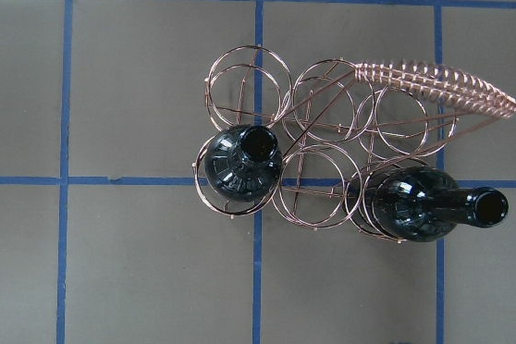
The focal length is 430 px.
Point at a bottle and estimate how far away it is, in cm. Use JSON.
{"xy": [243, 155], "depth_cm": 29.1}
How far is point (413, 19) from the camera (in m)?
0.557
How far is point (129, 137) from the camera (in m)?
0.538
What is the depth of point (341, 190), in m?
0.545
